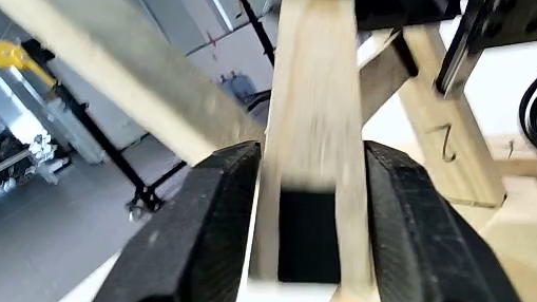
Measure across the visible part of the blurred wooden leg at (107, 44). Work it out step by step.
Real span ≈ 2.7 cm
Endpoints: (80, 75), (140, 10)
Apparent span = √((140 - 80)² + (75 - 10)²) = 88 px
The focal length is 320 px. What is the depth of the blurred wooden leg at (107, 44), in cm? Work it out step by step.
Distance from the camera = focal length × real span / apparent span = 320 × 2.7 / 88 = 9.8 cm
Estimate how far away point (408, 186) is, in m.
0.07
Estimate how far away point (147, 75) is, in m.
0.09
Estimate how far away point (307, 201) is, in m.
0.09
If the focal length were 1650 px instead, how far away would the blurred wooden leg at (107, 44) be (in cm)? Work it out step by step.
Distance from the camera = focal length × real span / apparent span = 1650 × 2.7 / 88 = 50.6 cm
